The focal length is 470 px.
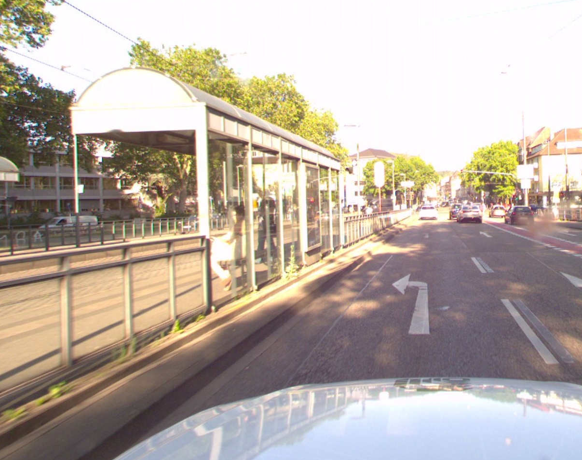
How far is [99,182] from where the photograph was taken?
3107 inches

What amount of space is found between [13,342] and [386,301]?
449cm

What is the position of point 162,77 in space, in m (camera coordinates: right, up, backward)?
(-1.46, 1.84, -6.28)

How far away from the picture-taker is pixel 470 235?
72.7ft

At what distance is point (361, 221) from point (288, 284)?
9542 millimetres

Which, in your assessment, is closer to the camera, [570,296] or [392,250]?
[570,296]

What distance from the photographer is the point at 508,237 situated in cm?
1971

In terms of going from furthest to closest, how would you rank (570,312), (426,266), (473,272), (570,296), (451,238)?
1. (451,238)
2. (426,266)
3. (473,272)
4. (570,296)
5. (570,312)

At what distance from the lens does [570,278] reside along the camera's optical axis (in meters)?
8.26

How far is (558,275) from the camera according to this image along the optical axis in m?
8.79

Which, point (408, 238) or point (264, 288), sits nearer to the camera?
point (264, 288)

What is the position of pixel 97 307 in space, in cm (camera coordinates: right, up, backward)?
(-238, -98, -723)

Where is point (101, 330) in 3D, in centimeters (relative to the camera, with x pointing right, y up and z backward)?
(-185, -102, -577)

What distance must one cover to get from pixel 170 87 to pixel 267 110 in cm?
5435

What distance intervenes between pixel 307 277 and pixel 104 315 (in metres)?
3.80

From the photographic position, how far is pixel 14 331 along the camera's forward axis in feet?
20.0

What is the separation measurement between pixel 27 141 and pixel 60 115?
3.77m

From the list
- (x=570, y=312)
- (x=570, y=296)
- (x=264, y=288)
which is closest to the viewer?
(x=570, y=312)

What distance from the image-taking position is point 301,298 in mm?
7351

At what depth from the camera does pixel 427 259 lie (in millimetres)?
12837

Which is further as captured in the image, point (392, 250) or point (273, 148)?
point (392, 250)

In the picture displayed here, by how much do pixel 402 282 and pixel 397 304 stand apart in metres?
1.88

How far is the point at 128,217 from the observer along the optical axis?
260 ft
